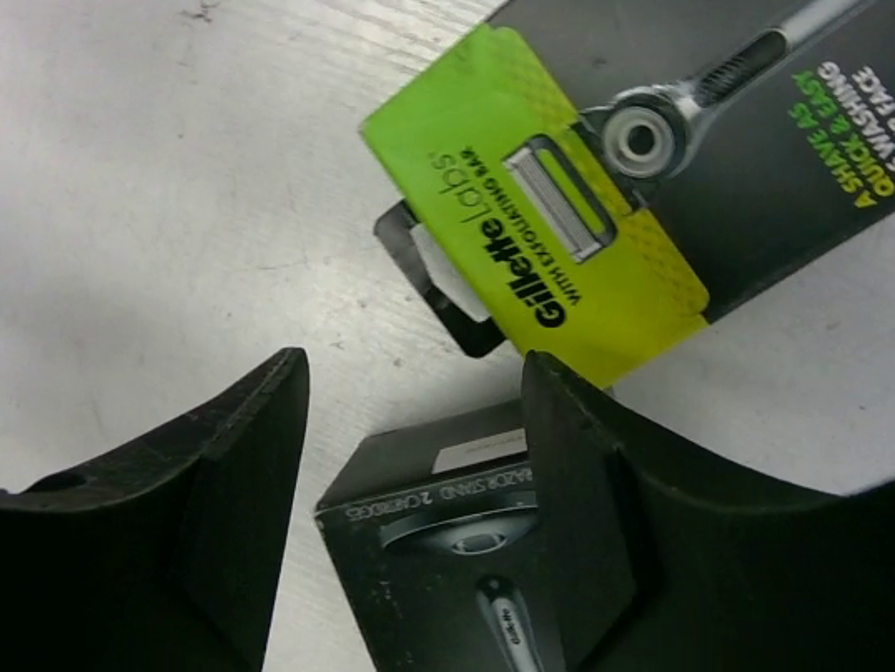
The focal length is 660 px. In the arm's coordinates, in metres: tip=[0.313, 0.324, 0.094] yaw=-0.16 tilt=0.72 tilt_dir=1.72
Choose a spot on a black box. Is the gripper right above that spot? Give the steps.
Black box: pixel (428, 514)
Where the gripper would land: (451, 301)
Error right in the picture: about -0.001 m
Error up in the picture: about -0.060 m
Picture right, in the arm's axes = (cos(yaw), sin(yaw)) = (cos(-0.16), sin(-0.16)) = (0.987, -0.159)
Picture up, in the arm's axes = (-sin(yaw), cos(yaw)) = (0.159, 0.987)
Move = error right * picture right + error up * picture up = -0.001 * (0.987, -0.159) + (-0.060) * (0.159, 0.987) = (-0.011, -0.059) m
Goal = tip + move = (0.313, 0.324) + (-0.011, -0.059) = (0.302, 0.265) m
Distance to move = sqrt((-0.011)^2 + (-0.059)^2) = 0.060 m
Lined up (within 0.02 m)? 0.060 >= 0.02, so no
